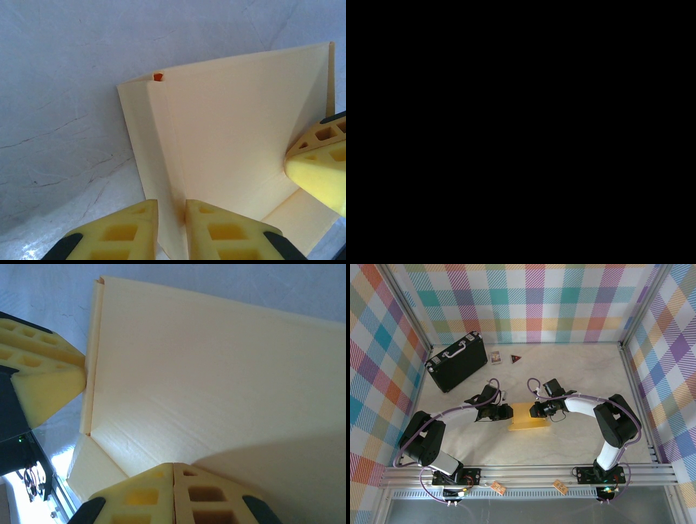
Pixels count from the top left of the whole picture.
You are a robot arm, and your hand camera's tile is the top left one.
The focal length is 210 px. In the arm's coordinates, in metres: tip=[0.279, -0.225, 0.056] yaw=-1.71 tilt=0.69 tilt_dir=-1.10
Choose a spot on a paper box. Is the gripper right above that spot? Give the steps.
Paper box: at (243, 135)
Spot straight below the gripper: (171, 211)
Gap right in the image ≈ 0.044 m
Gap up in the image ≈ 0.031 m
Image right, in the arm's axes = (cos(yaw), sin(yaw)) = (cos(-1.71), sin(-1.71)) = (-0.139, -0.990)
Image up, in the arm's axes = (-sin(yaw), cos(yaw)) = (0.990, -0.139)
Move = gap right · image right + gap up · image up = 0.044 · (-0.139, -0.990) + 0.031 · (0.990, -0.139) = (0.025, -0.048) m
Goal = tip + move = (0.279, -0.225) + (0.025, -0.048) = (0.304, -0.273) m
Length of the move = √(0.025² + (-0.048)²) = 0.054 m
Lined up (within 0.02 m)? 0.054 ≥ 0.02, so no
